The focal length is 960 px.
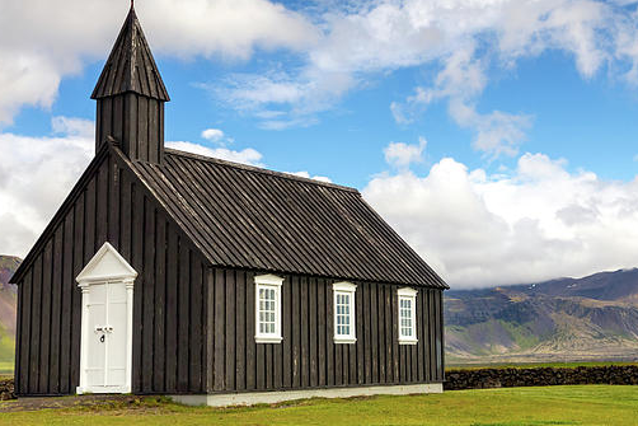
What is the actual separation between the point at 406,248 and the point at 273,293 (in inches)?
400

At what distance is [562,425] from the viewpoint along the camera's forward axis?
20.7m

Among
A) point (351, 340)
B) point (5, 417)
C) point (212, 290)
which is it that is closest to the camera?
point (5, 417)

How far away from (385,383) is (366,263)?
14.3ft

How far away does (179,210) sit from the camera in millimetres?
29950

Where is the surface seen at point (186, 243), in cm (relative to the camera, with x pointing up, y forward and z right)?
(-89, 2890, -391)

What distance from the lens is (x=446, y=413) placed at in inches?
953

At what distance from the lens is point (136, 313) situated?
29.9 metres

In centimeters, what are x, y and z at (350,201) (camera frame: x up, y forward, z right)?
(48, 4094, 133)

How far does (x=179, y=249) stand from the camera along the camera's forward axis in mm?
29064

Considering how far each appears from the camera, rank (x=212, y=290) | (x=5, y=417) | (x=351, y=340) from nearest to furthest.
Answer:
(x=5, y=417)
(x=212, y=290)
(x=351, y=340)

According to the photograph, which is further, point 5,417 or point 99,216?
point 99,216

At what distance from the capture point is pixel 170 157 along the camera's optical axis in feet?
108

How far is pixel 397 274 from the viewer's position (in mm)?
36694

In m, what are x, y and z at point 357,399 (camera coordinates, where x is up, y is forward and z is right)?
(-6.02, 31.60, 1.27)

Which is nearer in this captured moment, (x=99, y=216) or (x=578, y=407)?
(x=578, y=407)

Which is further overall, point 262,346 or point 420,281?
point 420,281

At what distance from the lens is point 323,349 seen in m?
32.6

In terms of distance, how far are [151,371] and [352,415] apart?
293 inches

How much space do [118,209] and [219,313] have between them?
4970 mm

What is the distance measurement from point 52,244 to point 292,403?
959 centimetres

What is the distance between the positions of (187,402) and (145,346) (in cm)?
230

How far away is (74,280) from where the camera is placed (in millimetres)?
31749
